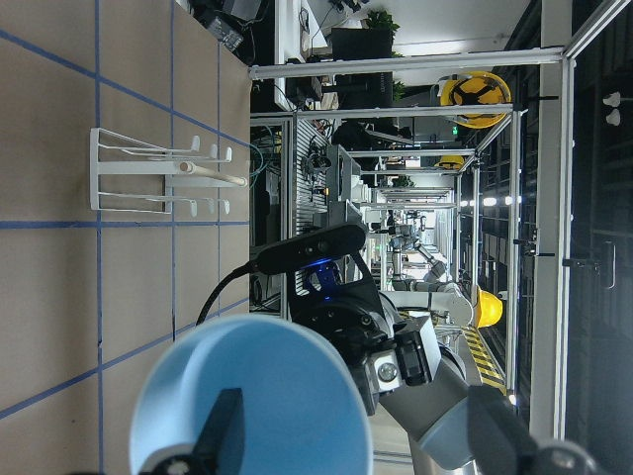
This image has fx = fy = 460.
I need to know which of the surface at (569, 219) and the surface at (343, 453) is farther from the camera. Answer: surface at (569, 219)
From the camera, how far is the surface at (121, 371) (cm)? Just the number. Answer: 82.4
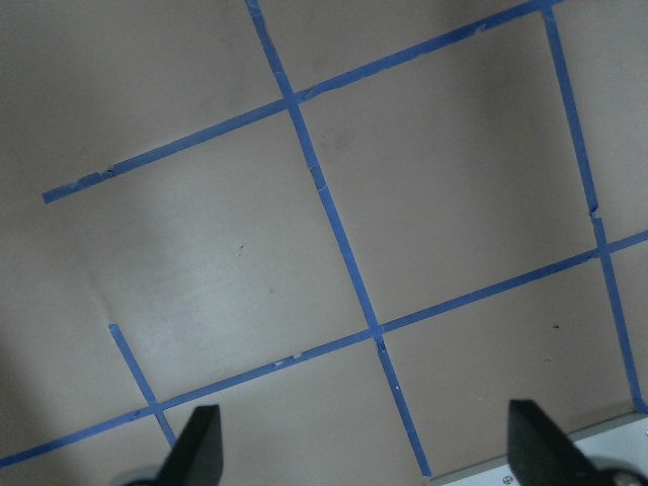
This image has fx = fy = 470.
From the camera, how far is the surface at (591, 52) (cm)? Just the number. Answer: 42.1
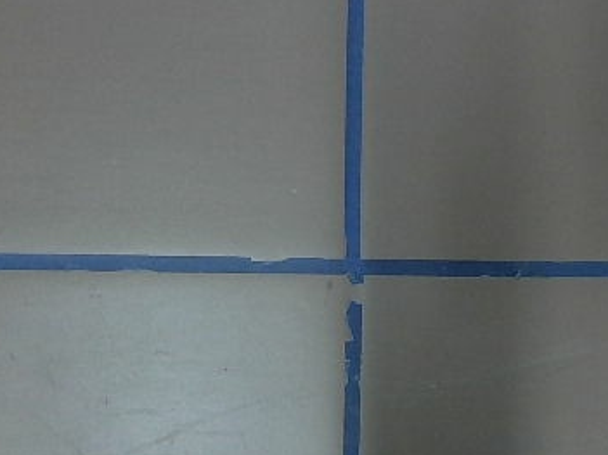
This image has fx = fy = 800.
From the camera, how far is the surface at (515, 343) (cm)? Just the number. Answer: 49.6
